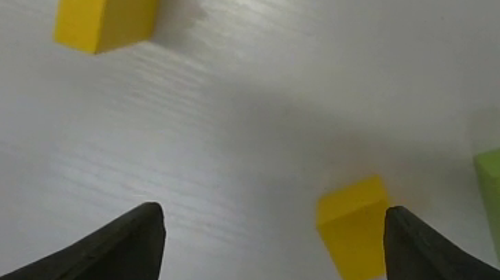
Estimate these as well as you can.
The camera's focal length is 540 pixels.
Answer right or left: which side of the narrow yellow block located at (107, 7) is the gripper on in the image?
Right.
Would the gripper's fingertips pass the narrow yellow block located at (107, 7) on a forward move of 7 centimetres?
Yep.
